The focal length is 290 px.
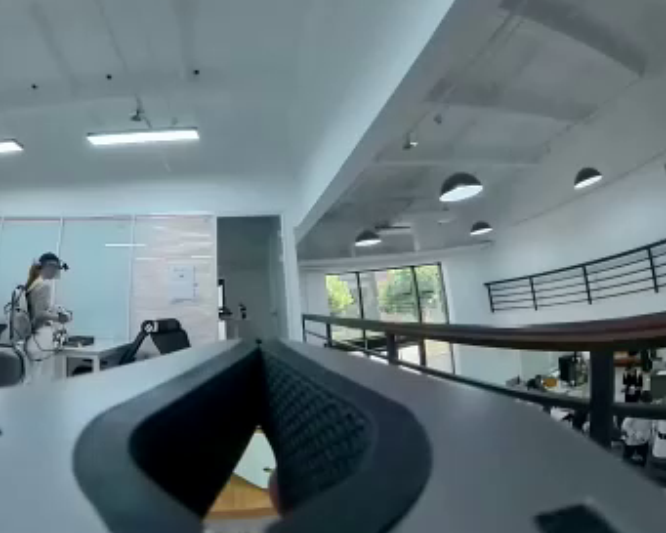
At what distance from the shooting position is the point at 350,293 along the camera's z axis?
24.254 feet

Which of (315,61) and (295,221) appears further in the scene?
(295,221)

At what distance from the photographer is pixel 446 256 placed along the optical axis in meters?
7.75

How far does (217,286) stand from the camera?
137.65 inches

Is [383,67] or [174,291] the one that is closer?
[383,67]

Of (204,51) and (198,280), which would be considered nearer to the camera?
(204,51)

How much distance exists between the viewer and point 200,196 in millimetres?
3533

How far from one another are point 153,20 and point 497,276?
27.923 feet

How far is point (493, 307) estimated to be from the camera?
790.7 cm

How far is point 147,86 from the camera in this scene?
249.7cm

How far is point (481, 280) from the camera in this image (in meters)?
7.95

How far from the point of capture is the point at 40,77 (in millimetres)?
1786

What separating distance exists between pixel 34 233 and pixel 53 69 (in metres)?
2.24

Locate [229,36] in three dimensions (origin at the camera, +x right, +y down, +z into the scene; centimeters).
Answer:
(-93.2, -223.5, 216.9)

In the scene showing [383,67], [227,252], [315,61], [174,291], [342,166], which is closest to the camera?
[383,67]

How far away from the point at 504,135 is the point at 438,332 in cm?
483.6

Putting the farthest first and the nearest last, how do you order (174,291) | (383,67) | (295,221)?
(295,221) > (174,291) > (383,67)

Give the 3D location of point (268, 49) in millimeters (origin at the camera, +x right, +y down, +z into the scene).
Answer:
(-587, -2236, 2463)

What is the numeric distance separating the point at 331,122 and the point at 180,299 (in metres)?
2.69

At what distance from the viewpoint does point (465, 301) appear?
7.79 meters

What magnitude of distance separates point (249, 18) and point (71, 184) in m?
3.28

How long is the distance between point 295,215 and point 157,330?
225.1 cm

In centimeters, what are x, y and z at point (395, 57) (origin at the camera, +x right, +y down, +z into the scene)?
(37.0, -103.3, 127.9)
